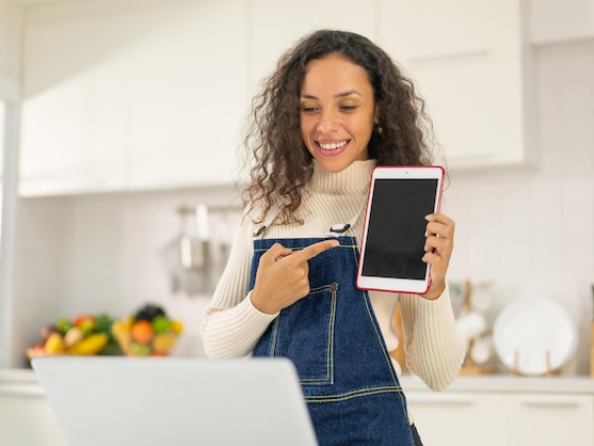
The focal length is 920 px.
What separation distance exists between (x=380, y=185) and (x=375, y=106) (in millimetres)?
170

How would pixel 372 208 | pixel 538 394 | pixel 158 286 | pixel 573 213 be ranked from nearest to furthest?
1. pixel 372 208
2. pixel 538 394
3. pixel 573 213
4. pixel 158 286

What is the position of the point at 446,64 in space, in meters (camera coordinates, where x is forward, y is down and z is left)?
(3.25, -0.56, -0.53)

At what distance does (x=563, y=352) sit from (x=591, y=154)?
0.74m

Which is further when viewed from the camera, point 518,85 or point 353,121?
point 518,85

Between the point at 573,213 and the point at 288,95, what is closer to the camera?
the point at 288,95

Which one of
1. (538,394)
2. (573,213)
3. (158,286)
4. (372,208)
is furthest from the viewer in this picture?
(158,286)

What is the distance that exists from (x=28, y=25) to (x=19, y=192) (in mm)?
741

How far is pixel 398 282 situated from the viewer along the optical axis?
131cm

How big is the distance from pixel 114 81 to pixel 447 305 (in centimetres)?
273

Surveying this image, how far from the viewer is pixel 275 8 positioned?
3551mm

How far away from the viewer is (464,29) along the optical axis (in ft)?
10.6

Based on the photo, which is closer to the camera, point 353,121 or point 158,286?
point 353,121

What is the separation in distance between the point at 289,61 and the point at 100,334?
263cm

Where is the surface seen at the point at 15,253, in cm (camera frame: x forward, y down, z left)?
(395, 13, 121)

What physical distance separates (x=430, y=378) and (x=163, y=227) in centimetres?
277

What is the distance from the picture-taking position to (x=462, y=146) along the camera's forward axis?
127 inches

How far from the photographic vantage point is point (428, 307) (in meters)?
1.36

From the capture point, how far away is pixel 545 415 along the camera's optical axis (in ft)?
9.17

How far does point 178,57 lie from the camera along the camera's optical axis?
12.2ft

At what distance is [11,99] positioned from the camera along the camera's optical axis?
392 cm

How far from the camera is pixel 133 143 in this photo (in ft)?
12.3

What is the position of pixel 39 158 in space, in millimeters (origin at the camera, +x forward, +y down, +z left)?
(3918, -276, 1099)
